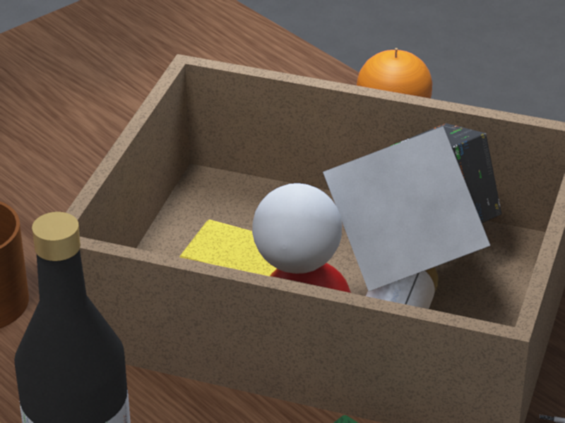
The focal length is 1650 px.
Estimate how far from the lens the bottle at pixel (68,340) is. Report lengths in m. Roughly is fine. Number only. 1.1
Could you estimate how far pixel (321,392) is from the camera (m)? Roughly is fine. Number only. 1.4
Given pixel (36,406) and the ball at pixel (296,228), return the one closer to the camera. pixel (36,406)
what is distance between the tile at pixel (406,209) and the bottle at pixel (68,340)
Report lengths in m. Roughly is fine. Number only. 0.4
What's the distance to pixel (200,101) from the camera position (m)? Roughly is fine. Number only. 1.6
